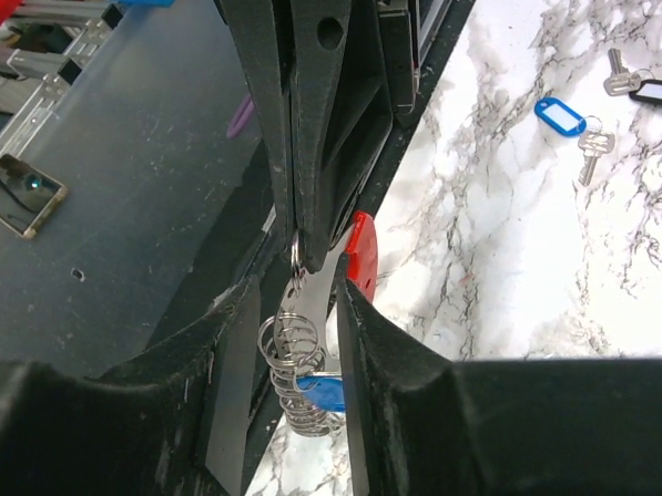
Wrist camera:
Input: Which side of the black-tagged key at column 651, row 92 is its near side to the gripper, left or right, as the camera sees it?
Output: Left
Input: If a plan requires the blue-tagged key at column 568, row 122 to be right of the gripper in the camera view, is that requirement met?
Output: Yes
